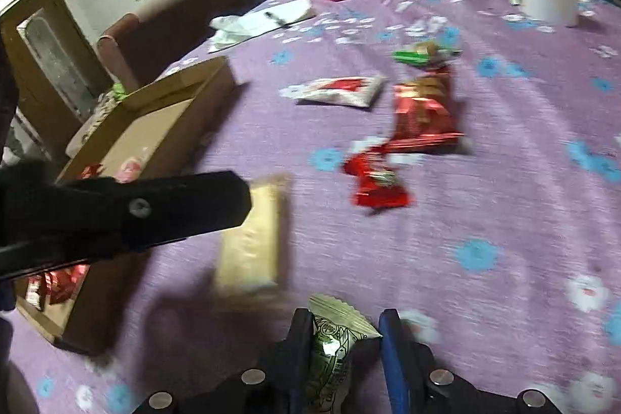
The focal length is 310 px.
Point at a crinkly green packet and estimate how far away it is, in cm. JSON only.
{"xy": [340, 324], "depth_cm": 11.2}
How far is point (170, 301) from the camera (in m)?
0.157
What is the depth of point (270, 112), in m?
0.239
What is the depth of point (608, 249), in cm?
11.1
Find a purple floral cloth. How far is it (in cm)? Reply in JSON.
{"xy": [573, 256], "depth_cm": 11.6}
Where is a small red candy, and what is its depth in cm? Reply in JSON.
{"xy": [379, 190], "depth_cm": 15.2}
